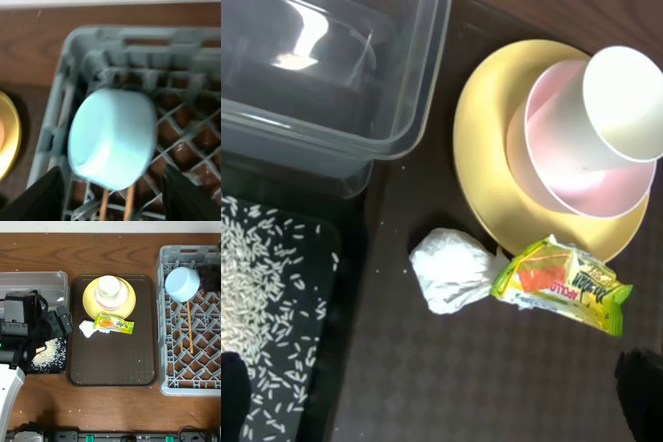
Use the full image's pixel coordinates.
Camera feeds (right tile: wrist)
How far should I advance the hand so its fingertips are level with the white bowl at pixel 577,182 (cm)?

22.8 cm

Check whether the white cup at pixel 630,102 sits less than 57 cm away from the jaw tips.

yes

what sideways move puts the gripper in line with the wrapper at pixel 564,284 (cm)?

right by 9.7 cm

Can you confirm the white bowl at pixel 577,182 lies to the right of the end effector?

yes

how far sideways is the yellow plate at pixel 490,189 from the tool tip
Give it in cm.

right by 4.6 cm

